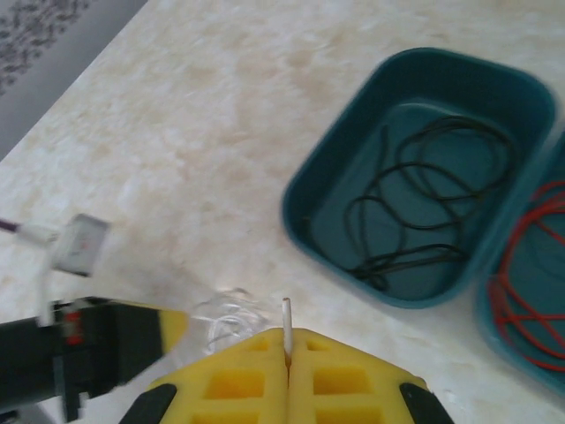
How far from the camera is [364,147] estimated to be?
1.241 feet

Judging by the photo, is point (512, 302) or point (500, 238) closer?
point (500, 238)

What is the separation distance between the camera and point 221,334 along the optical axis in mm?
337

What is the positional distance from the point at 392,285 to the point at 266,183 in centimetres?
17.6

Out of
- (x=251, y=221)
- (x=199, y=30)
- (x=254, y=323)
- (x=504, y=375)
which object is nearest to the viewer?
(x=504, y=375)

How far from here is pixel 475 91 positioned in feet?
1.126

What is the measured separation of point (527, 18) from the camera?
0.409m

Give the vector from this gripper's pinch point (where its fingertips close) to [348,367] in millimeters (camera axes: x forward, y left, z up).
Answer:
(-23, -13, 4)

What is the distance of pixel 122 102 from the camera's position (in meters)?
0.519

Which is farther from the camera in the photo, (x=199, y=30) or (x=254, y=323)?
(x=199, y=30)

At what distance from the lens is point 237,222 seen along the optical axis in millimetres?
385

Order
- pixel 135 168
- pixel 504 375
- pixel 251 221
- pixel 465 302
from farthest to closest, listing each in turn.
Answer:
pixel 135 168 > pixel 251 221 > pixel 465 302 > pixel 504 375

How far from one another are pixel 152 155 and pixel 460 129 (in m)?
0.372

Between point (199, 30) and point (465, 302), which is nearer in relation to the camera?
point (465, 302)

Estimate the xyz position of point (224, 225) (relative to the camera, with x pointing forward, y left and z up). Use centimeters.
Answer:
(38.7, 6.5, -1.1)

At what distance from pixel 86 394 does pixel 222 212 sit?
215mm

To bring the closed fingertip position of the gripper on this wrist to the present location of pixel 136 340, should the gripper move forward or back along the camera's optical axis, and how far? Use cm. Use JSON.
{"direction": "forward", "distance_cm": 15.9}

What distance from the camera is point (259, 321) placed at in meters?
0.333

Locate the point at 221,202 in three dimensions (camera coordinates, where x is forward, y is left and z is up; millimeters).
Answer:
(401, 71, 15)

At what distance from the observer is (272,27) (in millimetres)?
510

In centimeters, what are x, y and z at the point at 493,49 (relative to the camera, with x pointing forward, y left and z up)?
(40.3, -24.7, 19.5)

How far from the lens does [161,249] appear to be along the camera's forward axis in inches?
15.48

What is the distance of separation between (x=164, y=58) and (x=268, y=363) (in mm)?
573

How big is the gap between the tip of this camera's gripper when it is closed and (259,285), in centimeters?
25.9

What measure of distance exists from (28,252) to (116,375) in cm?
29.0

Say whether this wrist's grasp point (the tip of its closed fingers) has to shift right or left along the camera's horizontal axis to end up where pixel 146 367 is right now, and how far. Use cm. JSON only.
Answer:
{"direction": "left", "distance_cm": 10.2}

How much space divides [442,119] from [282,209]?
209mm
